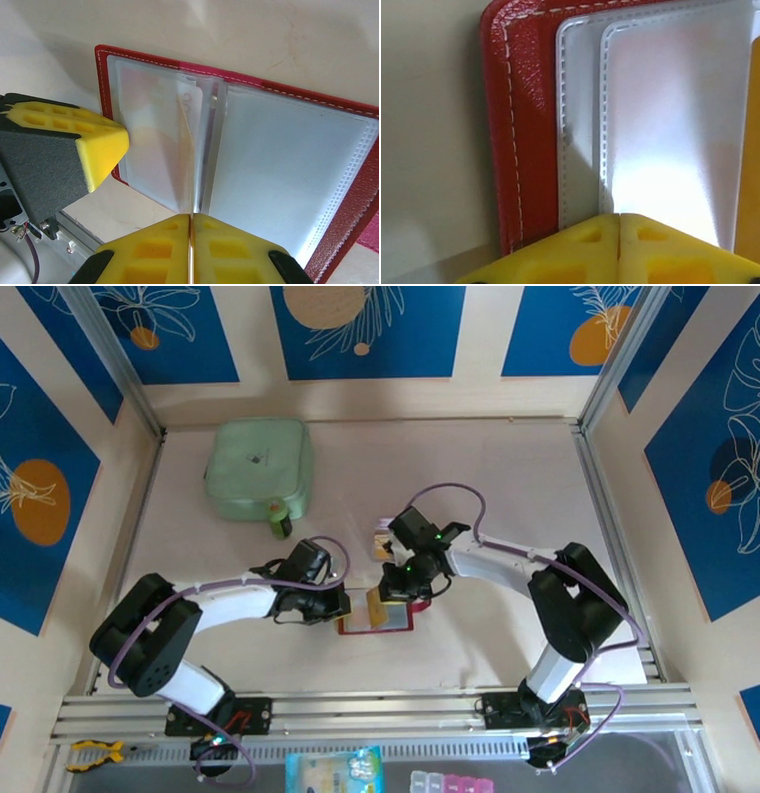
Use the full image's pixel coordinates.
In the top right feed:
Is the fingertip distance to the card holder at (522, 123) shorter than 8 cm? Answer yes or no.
Yes.

